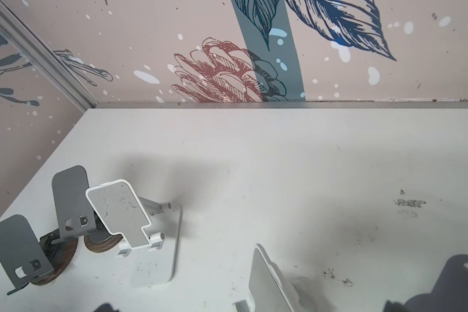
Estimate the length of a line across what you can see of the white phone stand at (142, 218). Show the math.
True size ≈ 14.3 cm
Edges: (122, 179), (171, 276)
Apparent size = √((171 - 122)² + (276 - 179)²) = 109 px
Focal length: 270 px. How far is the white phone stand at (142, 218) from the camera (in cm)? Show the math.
Depth = focal length × true size / apparent size = 270 × 14.3 / 109 = 35.4 cm
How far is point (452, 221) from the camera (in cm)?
29.0
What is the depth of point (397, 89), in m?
0.418
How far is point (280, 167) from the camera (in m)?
0.408
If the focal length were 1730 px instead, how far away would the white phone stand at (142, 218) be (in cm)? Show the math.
Depth = focal length × true size / apparent size = 1730 × 14.3 / 109 = 227.0 cm
